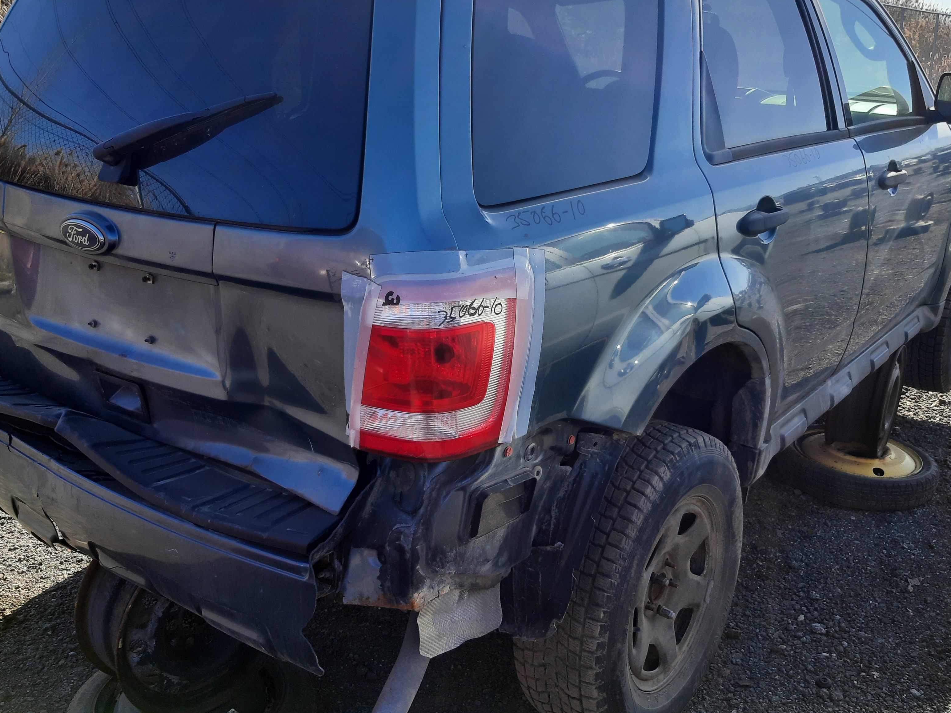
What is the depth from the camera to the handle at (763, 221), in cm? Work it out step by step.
Edges: (737, 231), (789, 212)
Actual span across the view ≈ 11.9 cm
Apparent span = √((789 - 737)² + (231 - 212)²) = 55 px
Focal length ≈ 920 px
Depth = focal length × actual span / apparent span = 920 × 11.9 / 55 = 199.1 cm
